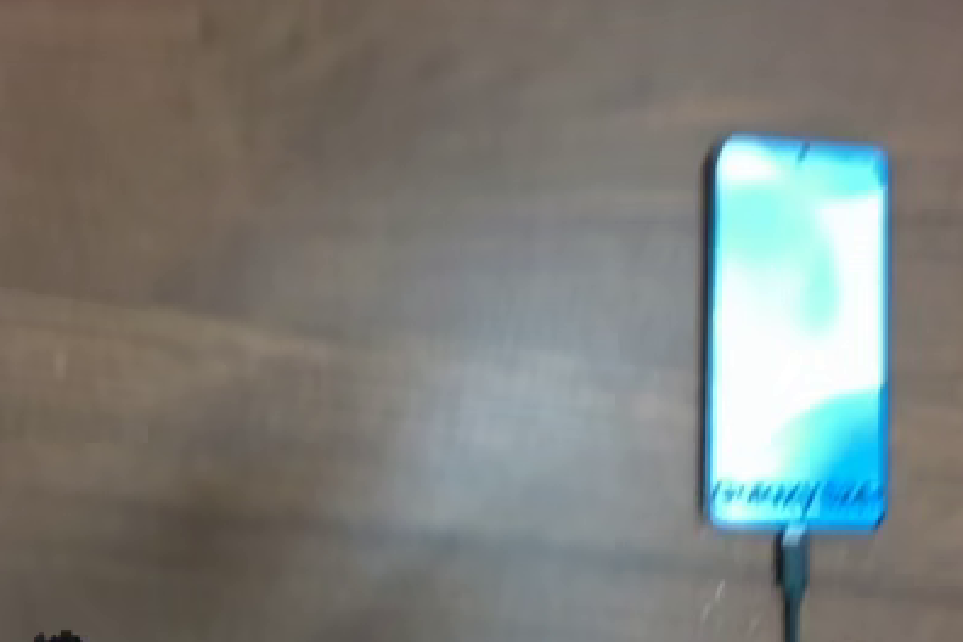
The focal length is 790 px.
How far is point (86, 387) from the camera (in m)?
0.300
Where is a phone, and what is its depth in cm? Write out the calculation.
Position in the image: (796, 190)
Edge pixels: (795, 526), (799, 140)
Size in the image = sqrt((799 - 795)^2 + (526 - 140)^2) = 386 px
Physical size ≈ 15.8 cm
Distance = focal length * physical size / size in the image = 790 * 15.8 / 386 = 32.3 cm
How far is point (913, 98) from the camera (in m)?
0.339
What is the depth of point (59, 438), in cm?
29.8
